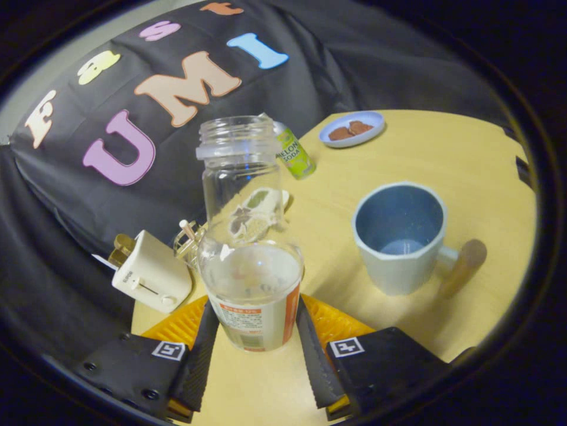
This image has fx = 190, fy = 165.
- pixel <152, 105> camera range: 46.8 cm
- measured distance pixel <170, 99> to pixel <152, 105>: 7.3 cm
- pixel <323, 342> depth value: 7.8 cm
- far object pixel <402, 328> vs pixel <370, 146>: pixel <370, 146>
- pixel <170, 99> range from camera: 49.0 cm
